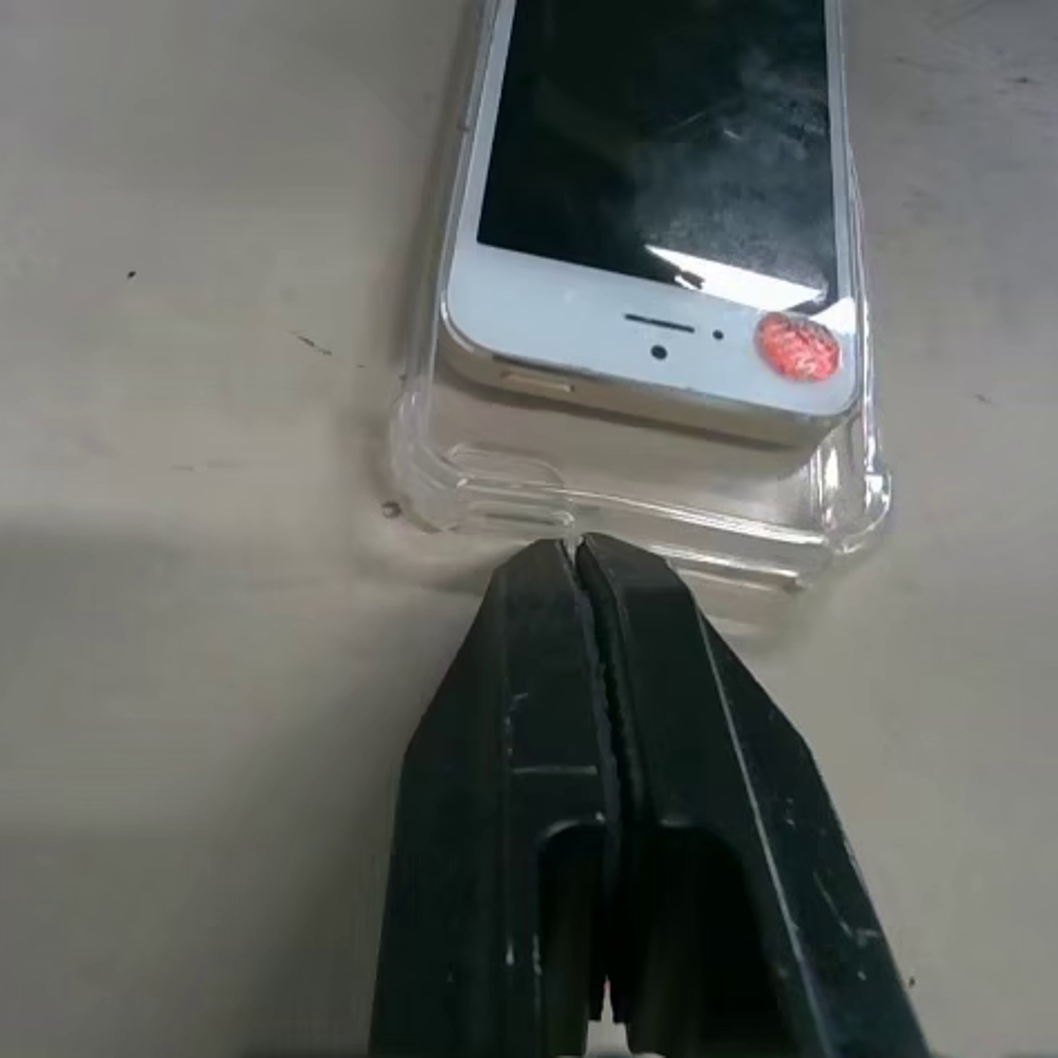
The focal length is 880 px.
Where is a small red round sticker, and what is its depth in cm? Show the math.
Location: (798, 344)
Edge pixels: (756, 341), (840, 356)
Apparent size = √((840 - 756)² + (356 - 341)²) = 85 px
Real size ≈ 1.2 cm
Distance from the camera = focal length · real size / apparent size = 880 · 1.2 / 85 = 12.4 cm
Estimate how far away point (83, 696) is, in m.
0.089
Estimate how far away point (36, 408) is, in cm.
10.2
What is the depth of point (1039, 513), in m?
0.118
